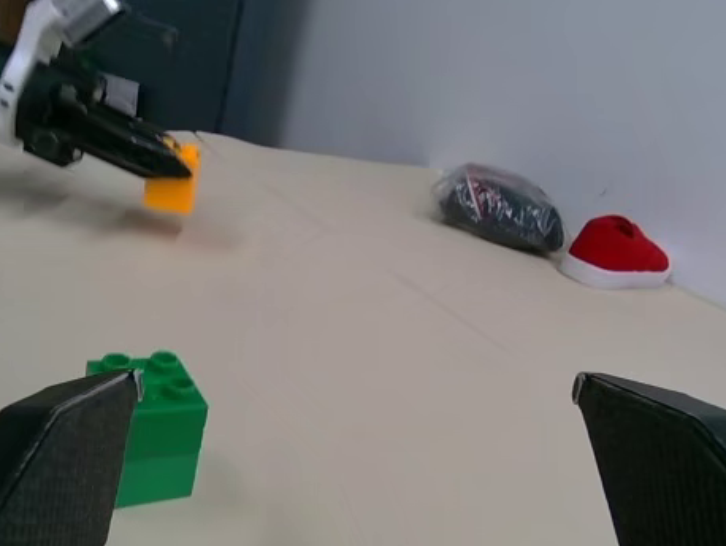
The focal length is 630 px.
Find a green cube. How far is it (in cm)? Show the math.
Pixel: (152, 430)
Opposite edges: (141, 356), (171, 499)
Apparent span = √((171 - 141)² + (499 - 356)²) = 146 px
True span ≈ 4.8 cm
Distance from the camera = focal length · true span / apparent span = 630 · 4.8 / 146 = 20.7 cm
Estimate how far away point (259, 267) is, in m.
0.42
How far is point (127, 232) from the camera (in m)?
0.41
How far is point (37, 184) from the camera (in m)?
0.45
